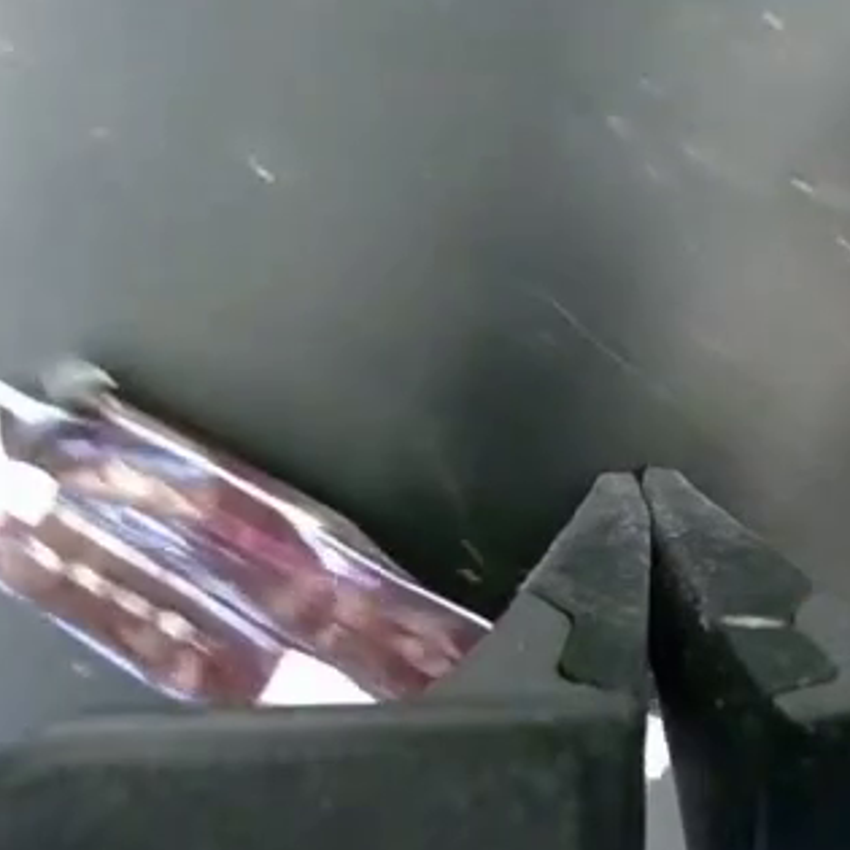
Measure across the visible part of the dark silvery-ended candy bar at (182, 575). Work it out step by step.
Physical size ≈ 2.8 cm
Edges: (132, 673), (241, 464)
Size in the image = √((241 - 132)² + (673 - 464)²) = 236 px
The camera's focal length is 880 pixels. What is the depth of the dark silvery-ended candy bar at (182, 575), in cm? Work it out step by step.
Distance = focal length × physical size / size in the image = 880 × 2.8 / 236 = 10.4 cm
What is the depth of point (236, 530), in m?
0.100
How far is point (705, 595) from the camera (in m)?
0.075
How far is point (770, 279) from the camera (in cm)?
9.9
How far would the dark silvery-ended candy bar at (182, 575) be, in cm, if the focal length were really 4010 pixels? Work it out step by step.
Distance = focal length × physical size / size in the image = 4010 × 2.8 / 236 = 47.6 cm
